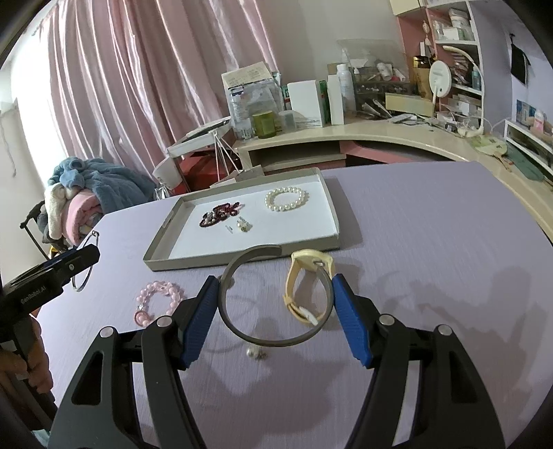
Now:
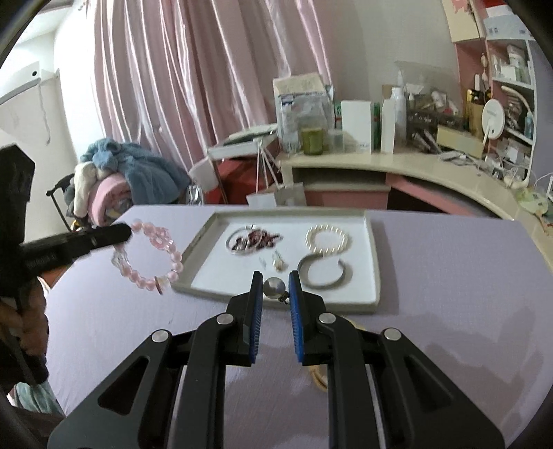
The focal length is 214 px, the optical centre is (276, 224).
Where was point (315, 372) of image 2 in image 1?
[291, 305]
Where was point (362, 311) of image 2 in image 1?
[328, 248]
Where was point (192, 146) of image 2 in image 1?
[153, 151]
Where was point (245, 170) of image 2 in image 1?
[205, 163]
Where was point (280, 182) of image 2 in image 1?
[240, 168]
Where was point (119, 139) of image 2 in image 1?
[82, 157]
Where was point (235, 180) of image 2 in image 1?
[197, 173]
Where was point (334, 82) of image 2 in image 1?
[280, 68]
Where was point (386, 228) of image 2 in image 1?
[340, 181]
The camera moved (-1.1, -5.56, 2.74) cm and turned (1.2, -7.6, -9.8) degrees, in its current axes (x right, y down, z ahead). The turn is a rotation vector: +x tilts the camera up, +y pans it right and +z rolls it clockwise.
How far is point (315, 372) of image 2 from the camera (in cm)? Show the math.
Same point in image 1: (291, 305)
Lens distortion: too large to triangulate
Estimated depth ≈ 16.6 cm
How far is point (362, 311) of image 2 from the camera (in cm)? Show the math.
Same point in image 1: (328, 248)
Lens distortion: too large to triangulate
Estimated depth ≈ 21.9 cm
